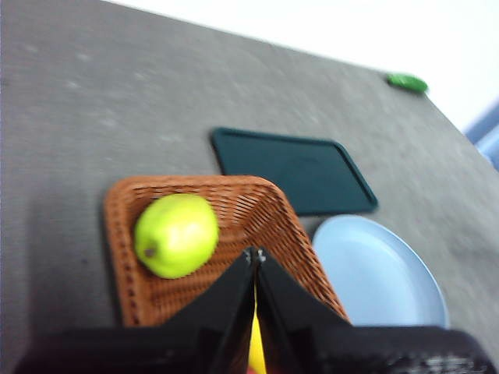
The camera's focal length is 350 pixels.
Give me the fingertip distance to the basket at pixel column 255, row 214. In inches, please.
11.2
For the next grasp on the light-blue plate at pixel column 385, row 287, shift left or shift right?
right
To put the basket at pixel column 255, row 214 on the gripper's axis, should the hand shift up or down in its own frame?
down
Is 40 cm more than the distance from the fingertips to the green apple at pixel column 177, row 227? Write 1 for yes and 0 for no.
1
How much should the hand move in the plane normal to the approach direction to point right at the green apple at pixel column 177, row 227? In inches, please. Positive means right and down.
(-2.6, 2.5)
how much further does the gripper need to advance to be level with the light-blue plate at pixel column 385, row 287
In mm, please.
282
